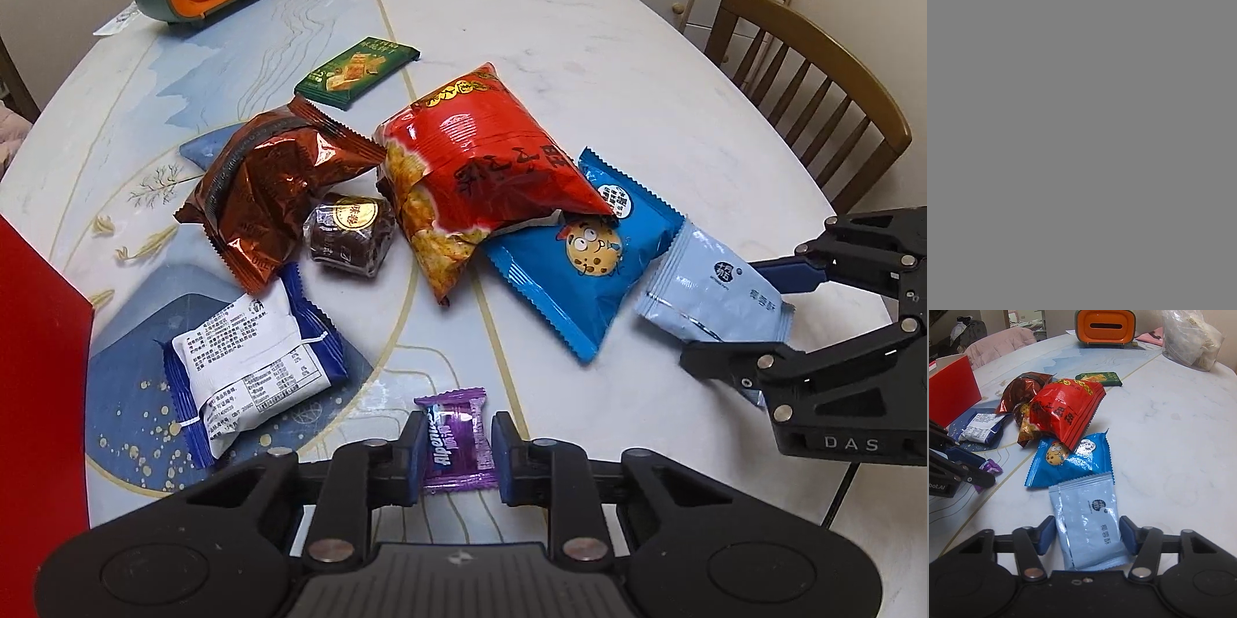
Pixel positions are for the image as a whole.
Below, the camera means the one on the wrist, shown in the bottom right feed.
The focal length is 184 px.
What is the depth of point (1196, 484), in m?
0.189
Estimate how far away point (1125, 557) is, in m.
0.121
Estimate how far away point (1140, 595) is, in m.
0.046
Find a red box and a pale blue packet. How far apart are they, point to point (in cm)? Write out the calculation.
Red box: at (942, 391), depth: about 22.0 cm
Pale blue packet: at (1089, 526), depth: about 13.0 cm
Offset in the image plane: about 32.2 cm
Depth offset = 22.0 - 13.0 = 9.0 cm
Straight-line distance = sqrt(offset in the image plane^2 + depth offset^2) = sqrt(32.2^2 + 9.0^2) = 33.4 cm
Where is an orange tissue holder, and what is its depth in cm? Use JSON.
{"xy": [1105, 326], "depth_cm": 41.7}
